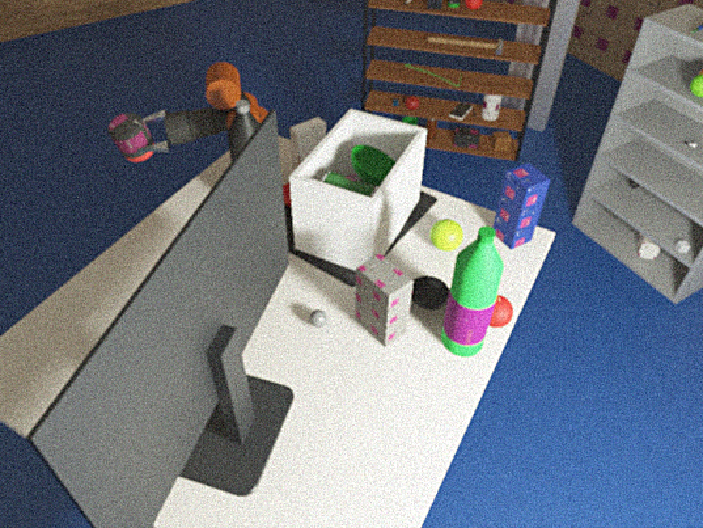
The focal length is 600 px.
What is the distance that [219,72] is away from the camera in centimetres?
139.2

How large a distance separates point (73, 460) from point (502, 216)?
106.5 centimetres

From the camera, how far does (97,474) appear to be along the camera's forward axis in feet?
2.237

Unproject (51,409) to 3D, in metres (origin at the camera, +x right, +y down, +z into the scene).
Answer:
(-0.285, 0.137, 0.576)

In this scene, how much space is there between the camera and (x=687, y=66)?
2076 mm

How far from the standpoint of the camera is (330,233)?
1338 mm

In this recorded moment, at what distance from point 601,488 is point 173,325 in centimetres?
154.0

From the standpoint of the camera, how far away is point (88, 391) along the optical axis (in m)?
0.623

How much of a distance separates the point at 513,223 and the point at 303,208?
49.0 centimetres

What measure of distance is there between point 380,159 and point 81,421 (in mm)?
988

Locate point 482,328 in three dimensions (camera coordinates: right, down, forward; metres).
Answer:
(0.254, 0.121, 1.166)

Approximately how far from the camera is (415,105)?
2.856 m

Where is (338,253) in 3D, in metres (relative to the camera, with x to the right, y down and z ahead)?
(-0.029, -0.027, 1.372)

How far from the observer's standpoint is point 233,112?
144.2 cm

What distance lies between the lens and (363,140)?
58.71 inches

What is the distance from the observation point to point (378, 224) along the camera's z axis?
50.90 inches

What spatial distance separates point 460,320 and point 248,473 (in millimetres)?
471
